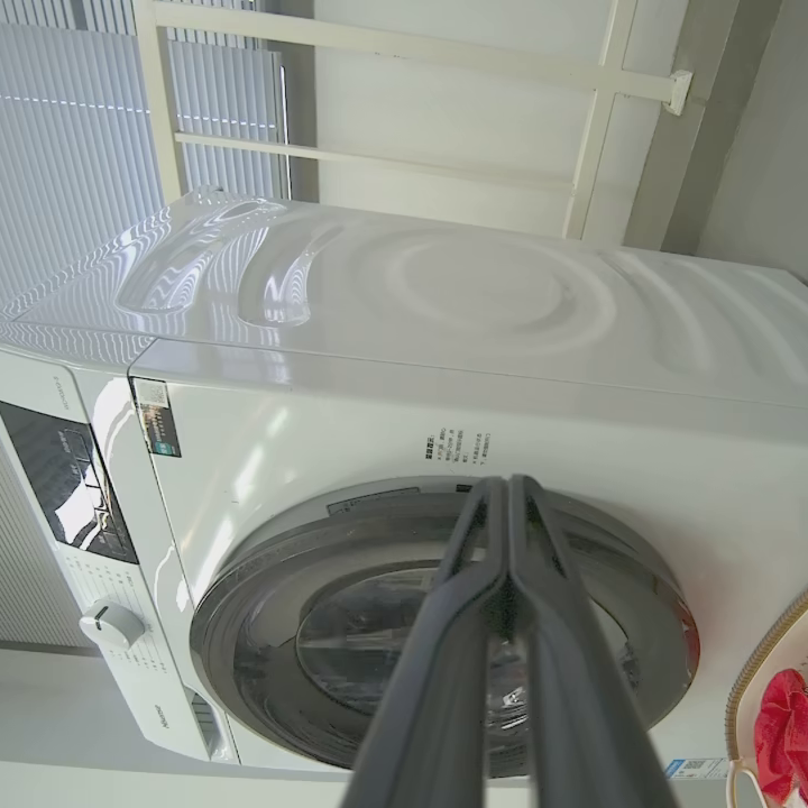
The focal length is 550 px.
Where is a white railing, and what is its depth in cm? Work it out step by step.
Location: (603, 76)
Endpoints: (150, 118), (609, 118)
Size in pixels = 609 - 150 = 459 px
True size: about 92.3 cm
Depth = focal length * true size / size in pixels = 550 * 92.3 / 459 = 110.6 cm
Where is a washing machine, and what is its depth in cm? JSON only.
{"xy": [263, 385], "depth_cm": 40.7}
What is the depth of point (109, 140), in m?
1.246
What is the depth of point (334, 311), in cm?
51.9
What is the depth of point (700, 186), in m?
1.078
